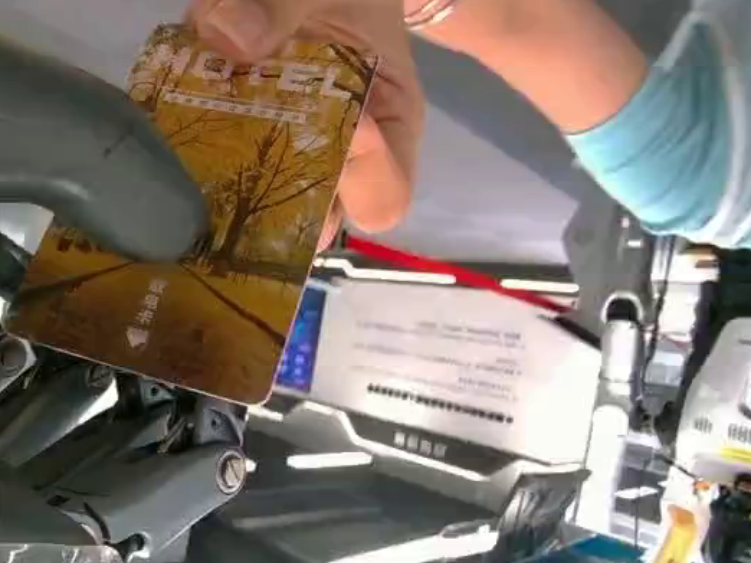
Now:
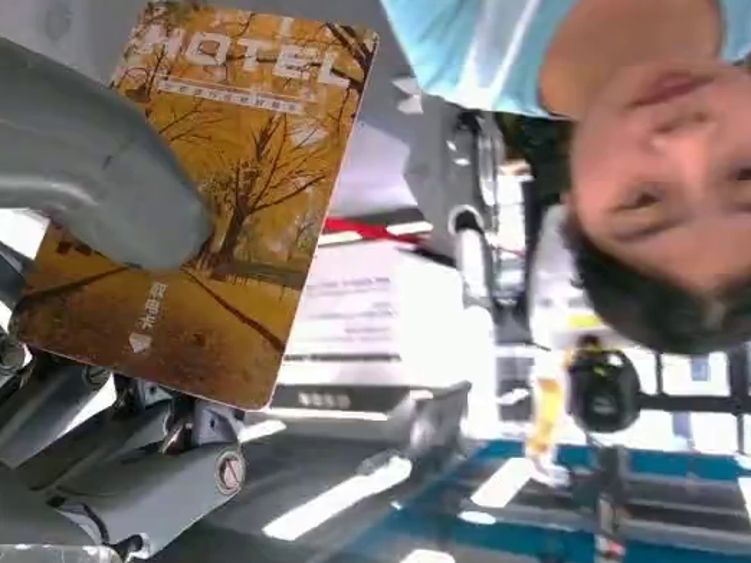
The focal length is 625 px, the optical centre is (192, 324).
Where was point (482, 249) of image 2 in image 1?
[636, 344]
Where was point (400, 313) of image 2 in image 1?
[524, 376]
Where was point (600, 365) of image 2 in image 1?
out of view
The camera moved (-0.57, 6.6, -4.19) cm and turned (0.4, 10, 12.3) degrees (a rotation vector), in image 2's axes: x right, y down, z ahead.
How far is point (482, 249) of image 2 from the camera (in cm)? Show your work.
Same point in image 1: (636, 344)
Lens distortion: small
Without the rotation = (636, 344) rotated by (-0.4, -10, -12.3) degrees = (484, 271)
Disparity in y = 271 - 249 = 22 px
Pixels from centre = 271 - 324 = -53 px
Depth = (focal length * move down - pixels from centre * move ahead) / disparity = (625 * 6.6 - (-53) * (-4.19)) / 22 = (4125 - 222.07) / 22 = 3902.93 / 22 = 177.4 cm
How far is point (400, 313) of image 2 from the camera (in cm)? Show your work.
Same point in image 1: (524, 376)
Lens distortion: small
Without the rotation = (524, 376) rotated by (-0.4, -10, -12.3) degrees = (399, 321)
Disparity in y = 321 - 313 = 8 px, too small to triangulate
Depth by eye: about 716.0 cm
